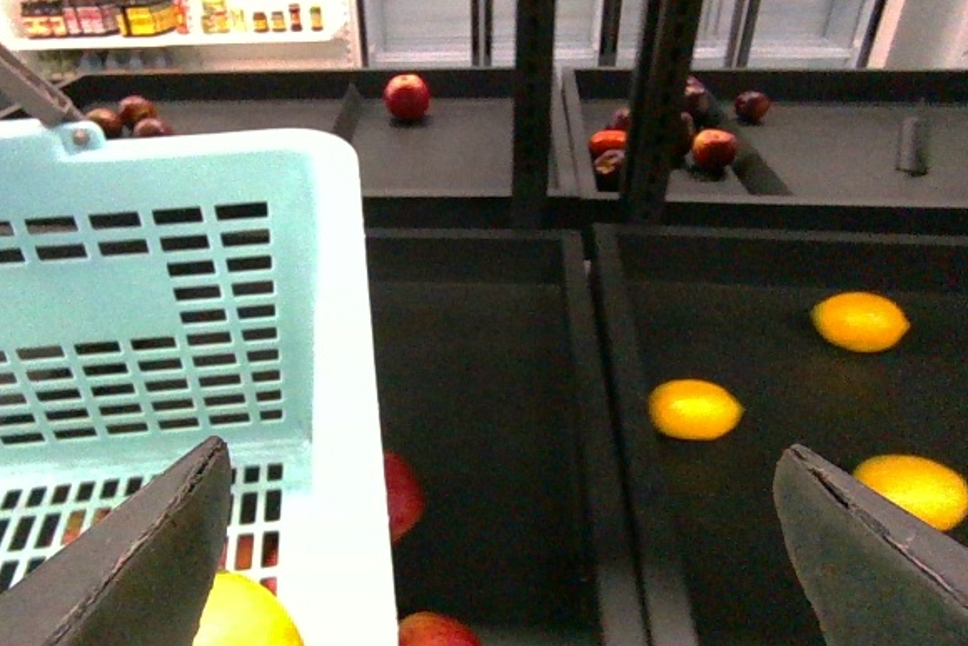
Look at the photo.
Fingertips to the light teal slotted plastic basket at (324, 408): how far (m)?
About 0.118 metres straight-line.
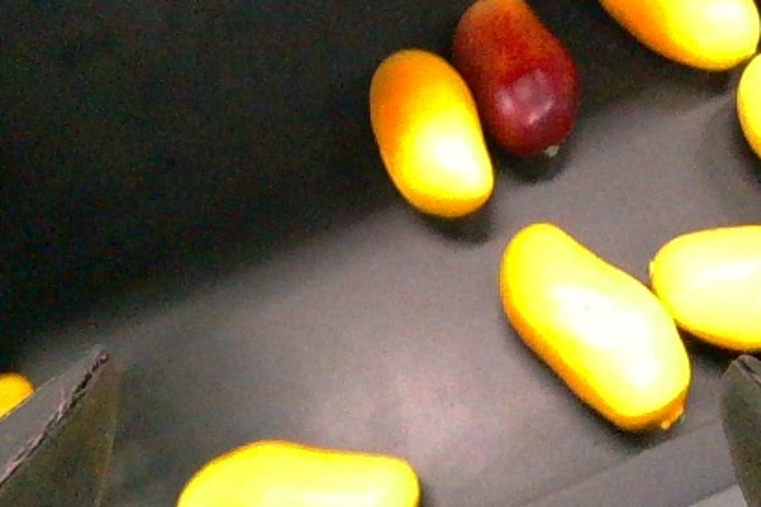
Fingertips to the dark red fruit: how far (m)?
About 0.358 metres straight-line.
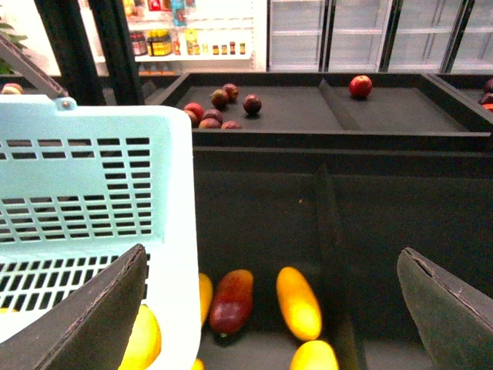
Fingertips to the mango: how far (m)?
About 0.419 metres straight-line.
